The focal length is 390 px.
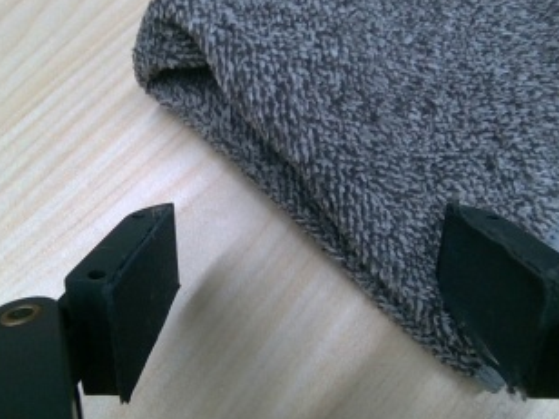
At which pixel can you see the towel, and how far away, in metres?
(436, 111), 0.103 metres

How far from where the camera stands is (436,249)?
92 mm

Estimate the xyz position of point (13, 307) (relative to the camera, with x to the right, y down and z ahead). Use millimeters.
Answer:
(-43, 16, 63)

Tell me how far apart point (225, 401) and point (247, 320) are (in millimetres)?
21

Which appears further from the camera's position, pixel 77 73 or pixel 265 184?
pixel 77 73

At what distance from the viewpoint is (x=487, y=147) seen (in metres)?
0.10

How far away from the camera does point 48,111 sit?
139 millimetres

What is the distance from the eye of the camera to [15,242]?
4.74 inches

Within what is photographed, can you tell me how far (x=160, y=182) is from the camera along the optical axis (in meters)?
0.13

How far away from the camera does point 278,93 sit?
92 millimetres

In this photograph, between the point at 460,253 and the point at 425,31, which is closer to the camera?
the point at 460,253

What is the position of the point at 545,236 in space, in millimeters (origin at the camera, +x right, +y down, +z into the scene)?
(61, 6, 90)

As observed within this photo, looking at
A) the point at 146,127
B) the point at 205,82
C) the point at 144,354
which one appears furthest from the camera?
the point at 146,127

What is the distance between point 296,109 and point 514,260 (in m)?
0.05

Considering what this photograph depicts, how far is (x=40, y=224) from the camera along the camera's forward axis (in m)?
0.12

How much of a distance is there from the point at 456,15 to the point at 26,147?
5.78 inches

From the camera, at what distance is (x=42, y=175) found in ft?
0.42

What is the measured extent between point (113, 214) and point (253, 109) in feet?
0.20
